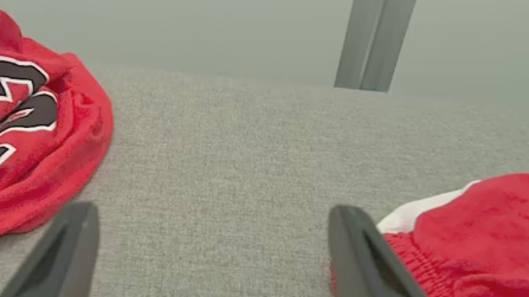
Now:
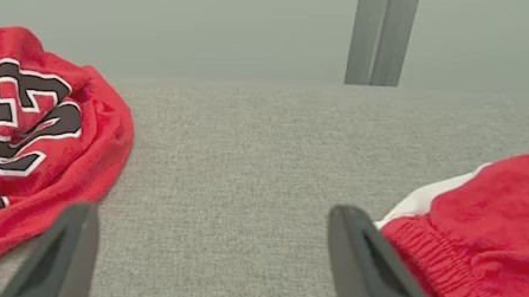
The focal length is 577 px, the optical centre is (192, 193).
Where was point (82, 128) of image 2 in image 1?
[57, 120]
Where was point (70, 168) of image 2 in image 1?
[41, 164]
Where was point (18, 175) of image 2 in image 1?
out of view
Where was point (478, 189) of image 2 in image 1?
[465, 208]
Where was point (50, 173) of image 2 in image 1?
[19, 168]
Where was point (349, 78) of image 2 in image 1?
[340, 81]
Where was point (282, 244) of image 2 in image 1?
[262, 257]
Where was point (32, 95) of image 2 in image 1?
[5, 82]
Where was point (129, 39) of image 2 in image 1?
[117, 27]
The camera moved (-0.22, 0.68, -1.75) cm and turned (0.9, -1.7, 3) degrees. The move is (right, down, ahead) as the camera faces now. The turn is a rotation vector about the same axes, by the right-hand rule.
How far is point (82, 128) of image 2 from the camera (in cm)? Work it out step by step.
Same point in image 1: (57, 120)
Lens distortion: small
With the camera's turn undone = (57, 120) rotated by (-0.9, 1.7, -3) degrees = (72, 136)
Disparity in x = 72 - 82 = -10 px
Pixels from centre = 72 - 192 = -120 px
Depth = (focal length × move right - pixels from centre × move ahead) / disparity = (577 × (-0.22) - (-120) × (-1.75)) / (-10) = (-126.94 - 210) / (-10) = -336.94 / (-10) = 33.7 cm
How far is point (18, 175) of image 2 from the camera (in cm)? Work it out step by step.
Same point in image 1: out of view, so can't triangulate
Depth ≈ 28.4 cm
